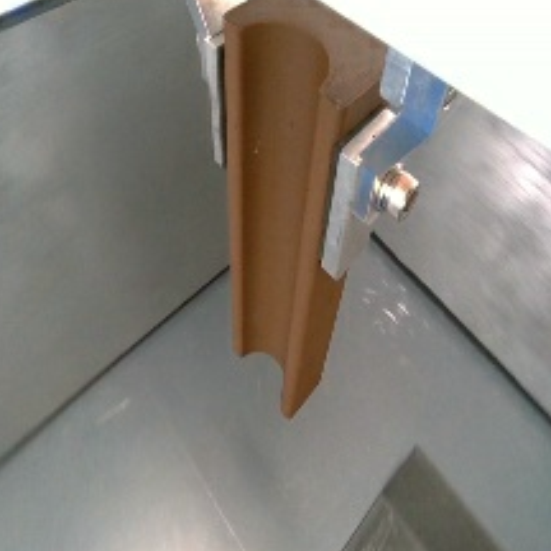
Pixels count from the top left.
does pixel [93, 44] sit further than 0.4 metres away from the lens no
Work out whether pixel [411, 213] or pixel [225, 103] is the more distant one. pixel [411, 213]
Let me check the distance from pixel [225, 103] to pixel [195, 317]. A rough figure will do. 0.25 metres
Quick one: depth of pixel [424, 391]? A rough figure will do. 0.36 metres
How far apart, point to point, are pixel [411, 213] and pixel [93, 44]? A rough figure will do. 0.31 metres
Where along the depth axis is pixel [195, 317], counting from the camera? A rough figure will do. 0.38 metres
